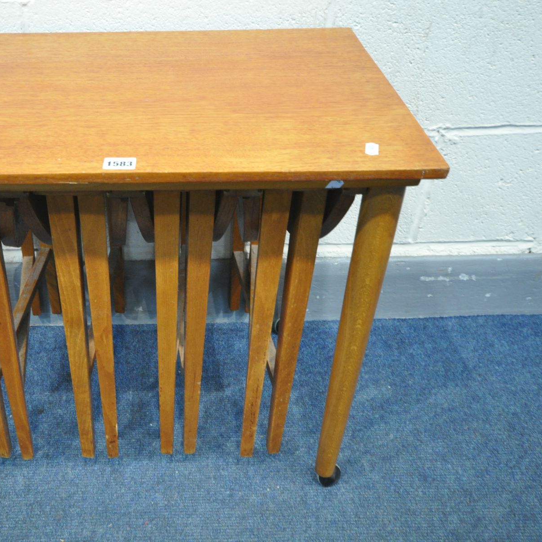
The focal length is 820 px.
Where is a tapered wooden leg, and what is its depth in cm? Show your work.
Pixel: (358, 314)
Edge pixels: (322, 476), (385, 189)
Size in pixels = sqrt((385 - 322)**2 + (476 - 189)**2) = 294 px
Actual size ~ 31.7 cm
Depth = focal length * actual size / size in pixels = 820 * 31.7 / 294 = 88.4 cm
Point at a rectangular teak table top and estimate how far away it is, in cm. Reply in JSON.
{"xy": [133, 117], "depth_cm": 82.6}
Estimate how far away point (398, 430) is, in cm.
115.1
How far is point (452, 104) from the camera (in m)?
1.158
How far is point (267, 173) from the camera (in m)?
0.746
